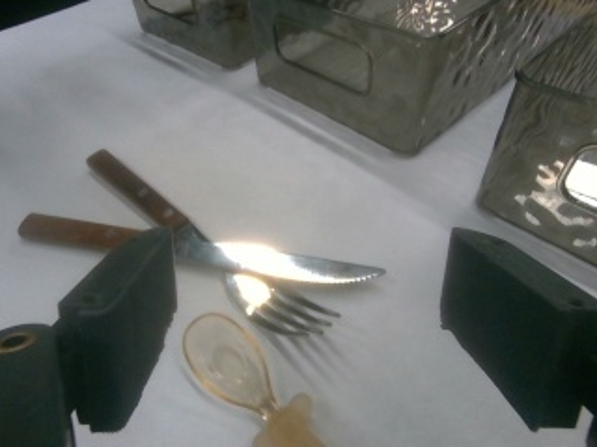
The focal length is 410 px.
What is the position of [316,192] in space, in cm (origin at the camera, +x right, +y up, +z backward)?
(1.0, 1.8, -24.3)

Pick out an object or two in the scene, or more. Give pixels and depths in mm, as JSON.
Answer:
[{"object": "knife", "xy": [234, 248], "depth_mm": 215}]

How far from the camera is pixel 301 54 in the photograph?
0.274 meters

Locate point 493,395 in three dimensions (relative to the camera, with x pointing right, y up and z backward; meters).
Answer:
(0.076, -0.068, -0.164)

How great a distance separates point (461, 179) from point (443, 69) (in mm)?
64

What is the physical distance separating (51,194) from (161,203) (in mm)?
87

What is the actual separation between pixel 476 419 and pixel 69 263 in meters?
0.209

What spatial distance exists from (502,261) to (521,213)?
0.472 ft

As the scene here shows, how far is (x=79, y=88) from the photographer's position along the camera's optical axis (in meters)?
0.345

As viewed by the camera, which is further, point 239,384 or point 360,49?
point 360,49

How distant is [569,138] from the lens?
0.560ft

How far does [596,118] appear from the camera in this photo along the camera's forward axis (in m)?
0.159

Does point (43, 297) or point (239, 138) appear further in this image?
point (239, 138)

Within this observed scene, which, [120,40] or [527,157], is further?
[120,40]

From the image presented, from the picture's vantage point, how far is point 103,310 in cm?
6.2

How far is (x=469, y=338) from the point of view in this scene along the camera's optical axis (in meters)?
0.092

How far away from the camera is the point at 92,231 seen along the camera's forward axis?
0.217m

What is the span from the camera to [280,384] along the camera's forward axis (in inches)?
6.68
